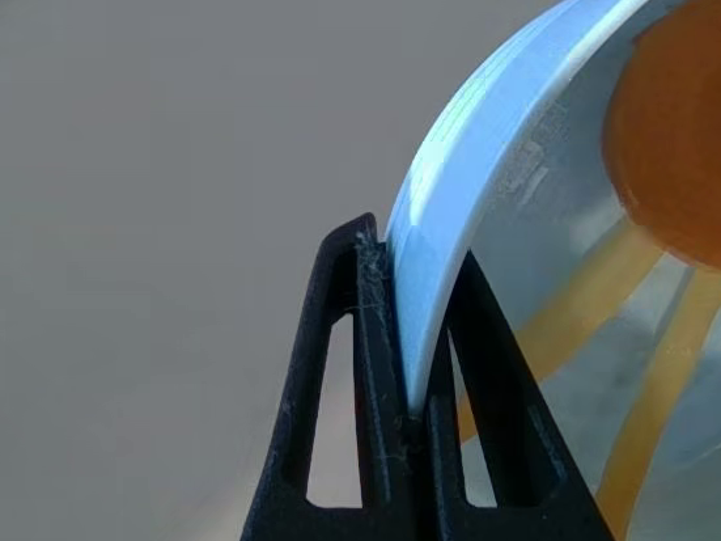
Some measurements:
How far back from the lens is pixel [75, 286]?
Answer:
315 mm
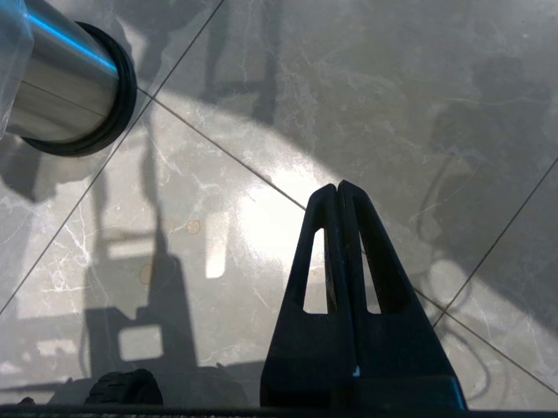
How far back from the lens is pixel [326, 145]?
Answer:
598 mm
